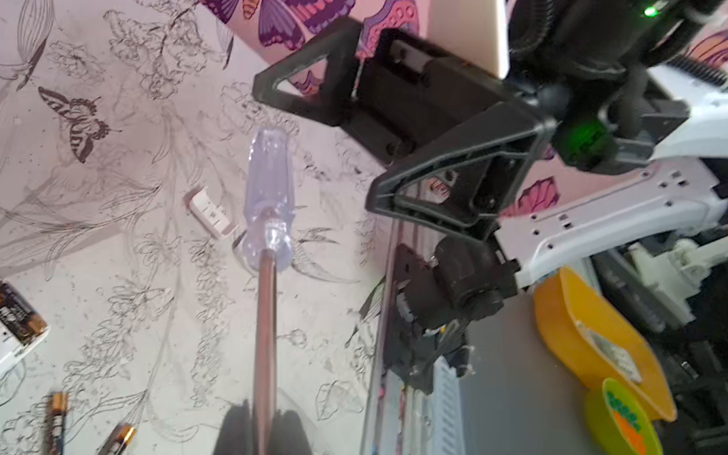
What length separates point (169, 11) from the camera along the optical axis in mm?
605

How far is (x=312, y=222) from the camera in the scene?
1.968 feet

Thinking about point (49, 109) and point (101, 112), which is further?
point (101, 112)

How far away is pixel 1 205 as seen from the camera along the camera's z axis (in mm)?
321

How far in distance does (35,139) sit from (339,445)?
39.7cm

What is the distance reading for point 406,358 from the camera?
580mm

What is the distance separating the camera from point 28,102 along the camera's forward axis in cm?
37.8

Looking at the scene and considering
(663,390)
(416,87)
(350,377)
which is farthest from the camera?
(663,390)

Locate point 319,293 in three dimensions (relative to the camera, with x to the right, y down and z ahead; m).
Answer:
(-0.058, 0.070, 0.546)

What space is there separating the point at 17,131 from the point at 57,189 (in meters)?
0.07

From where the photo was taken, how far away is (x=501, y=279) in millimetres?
541

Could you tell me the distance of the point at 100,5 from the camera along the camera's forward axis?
50.9 cm

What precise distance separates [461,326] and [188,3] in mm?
591

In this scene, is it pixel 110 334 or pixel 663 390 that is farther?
pixel 663 390

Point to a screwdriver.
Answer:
(271, 202)

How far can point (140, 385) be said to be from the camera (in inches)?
13.63

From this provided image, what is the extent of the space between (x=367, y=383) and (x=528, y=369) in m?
0.35

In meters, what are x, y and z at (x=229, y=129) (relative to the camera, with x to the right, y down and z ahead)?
(-0.180, -0.121, 0.573)
